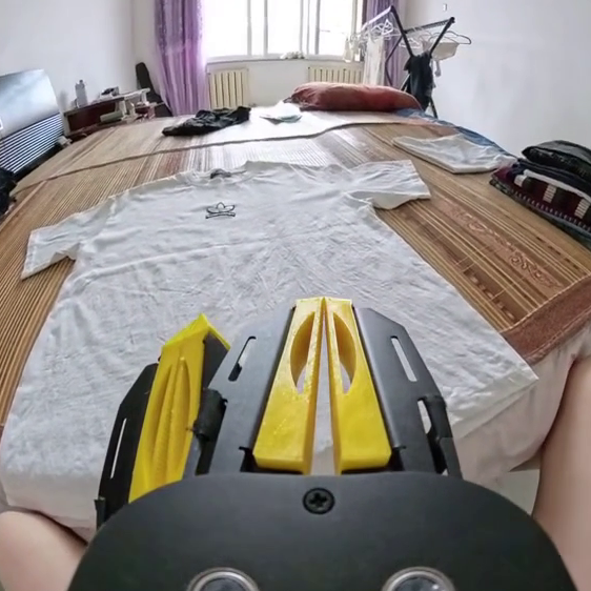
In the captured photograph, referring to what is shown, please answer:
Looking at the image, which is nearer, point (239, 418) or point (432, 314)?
point (239, 418)

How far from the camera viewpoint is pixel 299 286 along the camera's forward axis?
529 mm

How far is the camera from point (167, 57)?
3450mm

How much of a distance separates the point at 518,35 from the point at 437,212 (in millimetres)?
3484

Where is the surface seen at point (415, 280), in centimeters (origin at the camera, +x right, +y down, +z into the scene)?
(21.5, -2.5, 50.0)

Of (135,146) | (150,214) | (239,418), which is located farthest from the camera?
(135,146)

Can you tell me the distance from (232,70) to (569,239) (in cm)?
521.7

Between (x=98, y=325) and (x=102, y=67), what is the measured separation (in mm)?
3930

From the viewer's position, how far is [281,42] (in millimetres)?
3806

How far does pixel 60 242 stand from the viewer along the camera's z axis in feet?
2.119

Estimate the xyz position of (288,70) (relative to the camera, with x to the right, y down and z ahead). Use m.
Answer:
(-0.198, -3.732, 4.086)

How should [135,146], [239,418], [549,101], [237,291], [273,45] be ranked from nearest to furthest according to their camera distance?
[239,418] < [237,291] < [135,146] < [549,101] < [273,45]

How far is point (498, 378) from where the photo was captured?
1.094 feet

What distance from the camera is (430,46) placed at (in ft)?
7.770

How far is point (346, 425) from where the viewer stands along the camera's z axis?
6.7 cm

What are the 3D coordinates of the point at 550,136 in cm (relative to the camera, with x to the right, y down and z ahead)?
(248.6, -151.9, 192.6)

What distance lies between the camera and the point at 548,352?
35.5 centimetres

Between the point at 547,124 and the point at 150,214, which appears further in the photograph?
the point at 547,124

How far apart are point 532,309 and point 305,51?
17.850 ft

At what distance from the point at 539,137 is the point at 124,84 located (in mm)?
5281

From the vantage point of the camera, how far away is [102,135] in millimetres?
1722

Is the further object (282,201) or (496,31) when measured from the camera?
(496,31)

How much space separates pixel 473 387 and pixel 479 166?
89.3 cm
